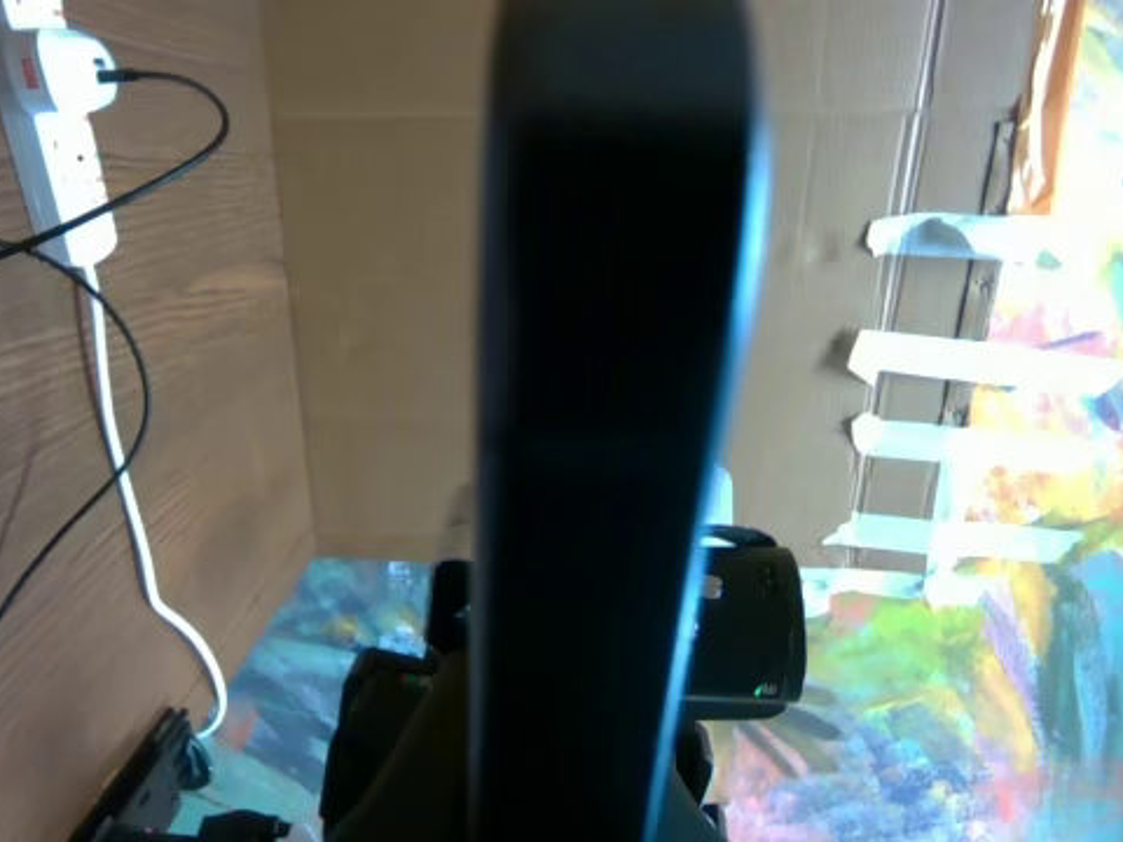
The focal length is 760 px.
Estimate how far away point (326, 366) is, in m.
1.009
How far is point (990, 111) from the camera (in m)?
0.837
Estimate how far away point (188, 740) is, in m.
0.697
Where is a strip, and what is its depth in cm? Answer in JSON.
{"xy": [993, 363], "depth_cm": 93.2}
